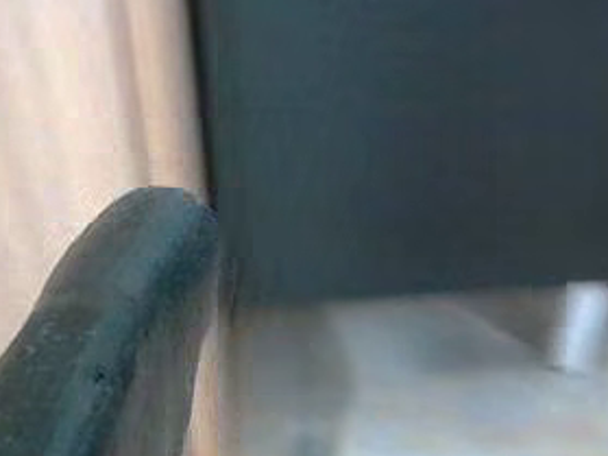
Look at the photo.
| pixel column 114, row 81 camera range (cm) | 39 |
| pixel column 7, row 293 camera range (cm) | 47 |
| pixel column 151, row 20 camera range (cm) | 38 |
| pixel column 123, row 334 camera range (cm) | 7 |
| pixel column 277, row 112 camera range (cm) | 61 |
